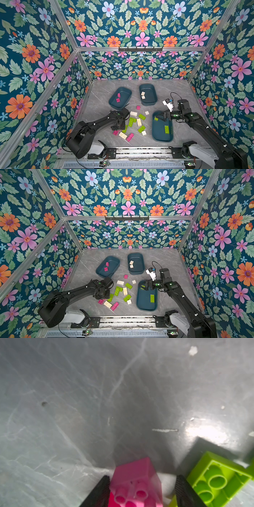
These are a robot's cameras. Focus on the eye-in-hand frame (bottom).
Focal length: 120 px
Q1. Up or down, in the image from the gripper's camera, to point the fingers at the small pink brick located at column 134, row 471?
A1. up

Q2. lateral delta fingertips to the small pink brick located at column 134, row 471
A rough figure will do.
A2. 6 mm to the left

